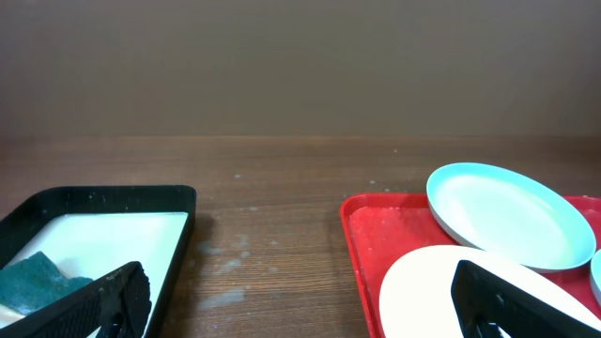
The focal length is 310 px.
To bring the white plate located at (503,215) to the middle of the view, should the image content be dragged left or right?
(A) right
(B) left
Answer:
B
If I poke the red tray located at (391,226) on its left side, will it slide toward the centre of the photo?
(A) yes
(B) no
Answer:
B
A vertical line starts at the photo's centre and slides sideways. To reach a side edge without ever crossing the red tray located at (391,226), which way should it slide, right or left?
(A) right
(B) left
Answer:
B
